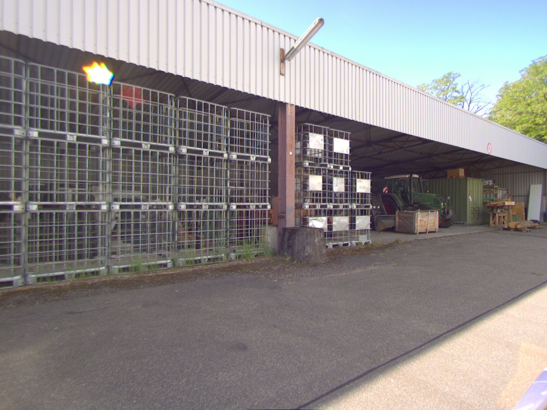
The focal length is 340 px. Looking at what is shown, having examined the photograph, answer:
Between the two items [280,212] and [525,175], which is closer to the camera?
[280,212]

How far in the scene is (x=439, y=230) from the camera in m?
16.2

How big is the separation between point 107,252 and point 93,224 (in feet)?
2.30

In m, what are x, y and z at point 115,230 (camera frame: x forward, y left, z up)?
(7.12, 3.27, -0.50)

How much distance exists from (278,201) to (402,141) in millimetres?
15182

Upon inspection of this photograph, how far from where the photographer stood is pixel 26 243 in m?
6.16

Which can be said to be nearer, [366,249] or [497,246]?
[366,249]

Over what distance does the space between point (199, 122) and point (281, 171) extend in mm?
2429

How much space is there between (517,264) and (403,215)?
727cm

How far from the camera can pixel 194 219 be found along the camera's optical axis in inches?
351

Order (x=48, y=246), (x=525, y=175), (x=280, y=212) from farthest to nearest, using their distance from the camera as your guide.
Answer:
(x=525, y=175), (x=280, y=212), (x=48, y=246)

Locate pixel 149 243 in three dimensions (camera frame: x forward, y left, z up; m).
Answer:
(8.23, 2.95, -0.88)

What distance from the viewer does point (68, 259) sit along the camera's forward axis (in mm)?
7022

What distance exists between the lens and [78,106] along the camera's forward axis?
6.73 meters

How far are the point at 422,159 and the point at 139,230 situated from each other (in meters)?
26.7

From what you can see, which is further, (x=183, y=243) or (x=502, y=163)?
(x=502, y=163)

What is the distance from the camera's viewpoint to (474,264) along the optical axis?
303 inches

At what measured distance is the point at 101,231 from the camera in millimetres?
6729

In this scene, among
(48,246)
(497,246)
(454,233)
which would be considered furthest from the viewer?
(454,233)

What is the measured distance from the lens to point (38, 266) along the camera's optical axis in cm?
570

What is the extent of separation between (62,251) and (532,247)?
12.8 m

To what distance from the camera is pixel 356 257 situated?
336 inches

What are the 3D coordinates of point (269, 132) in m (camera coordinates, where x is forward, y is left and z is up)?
(8.66, 0.10, 1.80)
